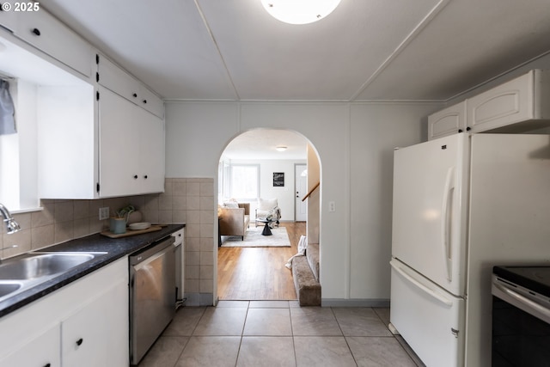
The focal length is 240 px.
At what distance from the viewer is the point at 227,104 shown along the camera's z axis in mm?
2588

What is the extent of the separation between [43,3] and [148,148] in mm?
1221

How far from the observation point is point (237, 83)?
2.16 metres

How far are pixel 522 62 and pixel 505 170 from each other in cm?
95

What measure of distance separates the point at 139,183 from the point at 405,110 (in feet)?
9.05

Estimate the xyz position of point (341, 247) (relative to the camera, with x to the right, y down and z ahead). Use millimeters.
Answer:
(724, 692, 2615)

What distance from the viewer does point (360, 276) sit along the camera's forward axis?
8.59 feet

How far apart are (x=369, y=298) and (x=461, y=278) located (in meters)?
1.35

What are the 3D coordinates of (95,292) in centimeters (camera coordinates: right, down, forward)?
(-103, 63, 138)

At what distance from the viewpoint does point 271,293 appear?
2.91m

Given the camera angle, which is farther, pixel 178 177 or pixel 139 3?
pixel 178 177

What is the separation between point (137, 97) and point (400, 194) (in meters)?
2.43

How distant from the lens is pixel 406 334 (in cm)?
195

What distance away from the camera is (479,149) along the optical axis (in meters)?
1.41

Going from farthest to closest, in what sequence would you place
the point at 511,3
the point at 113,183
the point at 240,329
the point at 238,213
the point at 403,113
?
the point at 238,213 > the point at 403,113 > the point at 240,329 > the point at 113,183 > the point at 511,3

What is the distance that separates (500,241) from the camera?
1.43 meters

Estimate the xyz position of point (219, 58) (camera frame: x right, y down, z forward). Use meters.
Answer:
(-0.39, -0.89, 1.71)

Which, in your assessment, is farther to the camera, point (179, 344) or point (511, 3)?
point (179, 344)

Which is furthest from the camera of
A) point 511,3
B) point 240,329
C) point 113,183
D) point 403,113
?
point 403,113

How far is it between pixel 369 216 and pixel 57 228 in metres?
2.75

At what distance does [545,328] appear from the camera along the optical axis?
1.11 m

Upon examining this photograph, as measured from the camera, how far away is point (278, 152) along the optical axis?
23.0 feet

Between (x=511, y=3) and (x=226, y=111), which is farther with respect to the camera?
(x=226, y=111)
